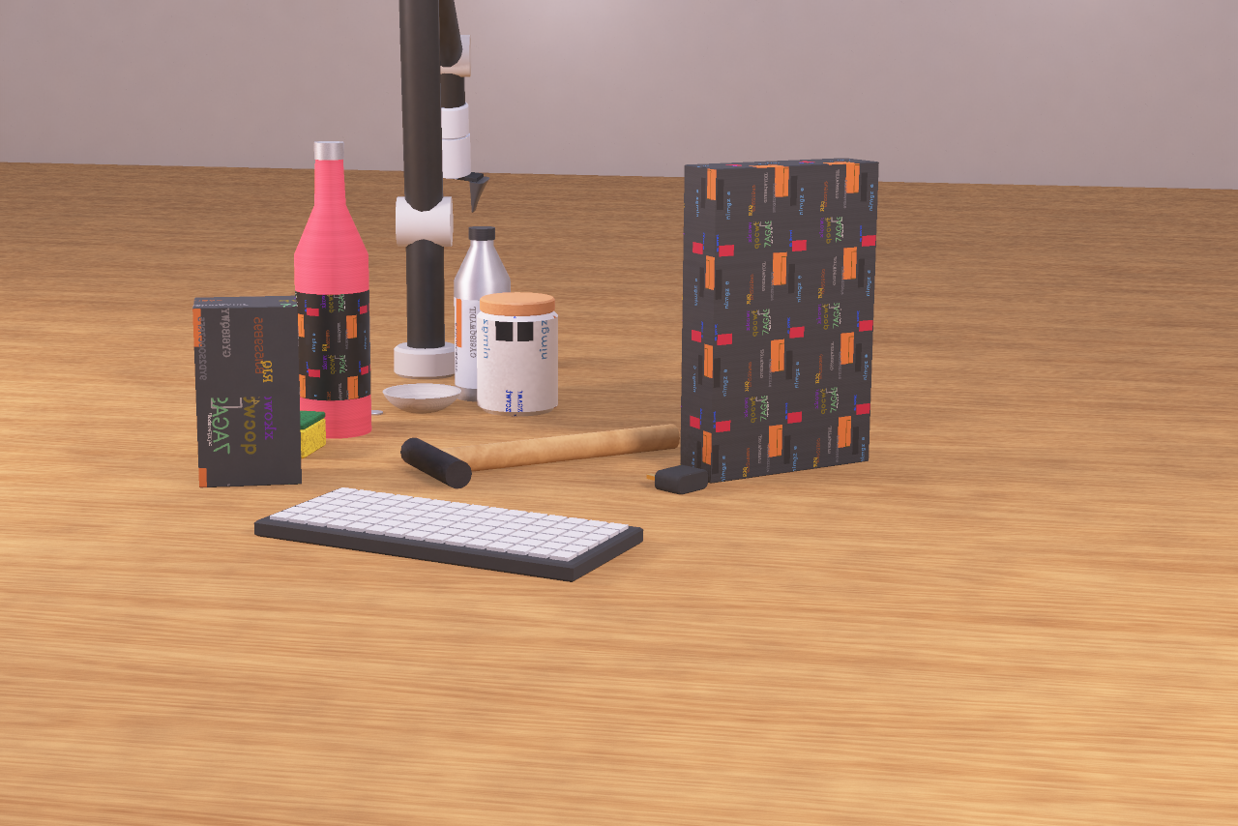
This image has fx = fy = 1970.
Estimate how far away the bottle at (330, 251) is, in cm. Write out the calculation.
Physical size ≈ 30.3 cm
Edge pixels: (327, 141), (337, 438)
Size in pixels = sqrt((337 - 327)^2 + (438 - 141)^2) = 297 px
Depth = focal length * physical size / size in pixels = 1970 * 30.3 / 297 = 201.0 cm
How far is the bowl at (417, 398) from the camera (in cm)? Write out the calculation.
Physical size ≈ 7.4 cm
Edge pixels: (387, 398), (456, 398)
Size in pixels = 456 - 387 = 69 px
Depth = focal length * physical size / size in pixels = 1970 * 7.4 / 69 = 211.3 cm
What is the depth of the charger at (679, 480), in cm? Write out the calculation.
Physical size ≈ 5.1 cm
Edge pixels: (653, 480), (707, 480)
Size in pixels = 707 - 653 = 54 px
Depth = focal length * physical size / size in pixels = 1970 * 5.1 / 54 = 186.1 cm
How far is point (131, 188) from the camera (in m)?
4.67
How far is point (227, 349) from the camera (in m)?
1.80
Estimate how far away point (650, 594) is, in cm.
150.9
